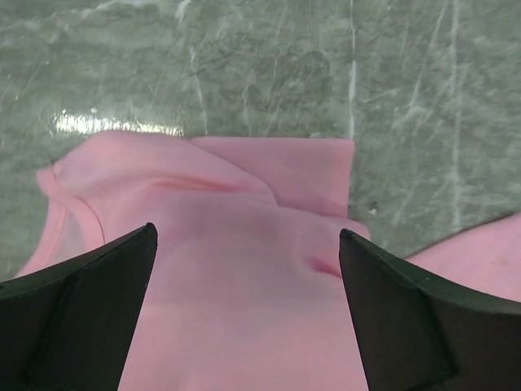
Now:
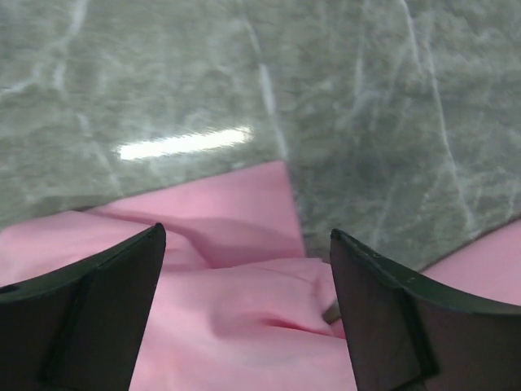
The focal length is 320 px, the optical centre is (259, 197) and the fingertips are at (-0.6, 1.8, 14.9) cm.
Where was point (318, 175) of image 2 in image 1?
[370, 159]
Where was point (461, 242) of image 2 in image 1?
[449, 233]
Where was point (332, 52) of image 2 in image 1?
[403, 70]
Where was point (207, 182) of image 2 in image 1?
[288, 142]
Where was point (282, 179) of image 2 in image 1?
[345, 155]
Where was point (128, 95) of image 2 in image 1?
[241, 46]
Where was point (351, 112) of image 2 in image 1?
[404, 117]
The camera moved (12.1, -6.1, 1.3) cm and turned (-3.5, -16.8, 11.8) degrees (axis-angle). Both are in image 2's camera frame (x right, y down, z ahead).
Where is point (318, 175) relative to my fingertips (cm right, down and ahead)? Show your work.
Match in image 1: (370, 159)
Lens distortion: small
Without the rotation = (370, 159) rotated by (3.5, 16.8, -11.8) degrees = (477, 94)
Parallax in x = 477 - 318 = 159 px
Pixels from centre = 477 - 259 = 218 px
Depth = (focal length * move right - pixels from centre * move ahead) / parallax = (320 * 12.1 - 218 * 1.3) / 159 = (3872 - 283.4) / 159 = 3588.6 / 159 = 22.6 cm
Right of the camera = (x - centre x) * depth / focal length = (318 - 259) * 22.6 / 320 = 4.2 cm
Down from the camera = (y - centre y) * depth / focal length = (175 - 197) * 22.6 / 320 = -1.6 cm
Offset = (right, down, depth) - fingertips = (4.2, -1.6, 22.6) - (-0.6, 1.8, 14.9) = (4.8, -3.4, 7.7) cm
Between the fingers? no
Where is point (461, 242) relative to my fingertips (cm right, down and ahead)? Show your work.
Match in image 1: (449, 233)
Lens distortion: small
Without the rotation = (449, 233) rotated by (3.5, 16.8, -11.8) degrees = (610, 159)
Parallax in x = 610 - 461 = 149 px
Pixels from centre = 610 - 259 = 351 px
Depth = (focal length * move right - pixels from centre * move ahead) / parallax = (320 * 12.1 - 351 * 1.3) / 149 = (3872 - 456.3) / 149 = 3415.7 / 149 = 22.9 cm
Right of the camera: about 14.7 cm
Down from the camera: about 3.2 cm
Offset = (right, down, depth) - fingertips = (14.7, 3.2, 22.9) - (-0.6, 1.8, 14.9) = (15.3, 1.4, 8.0) cm
Between the fingers? no
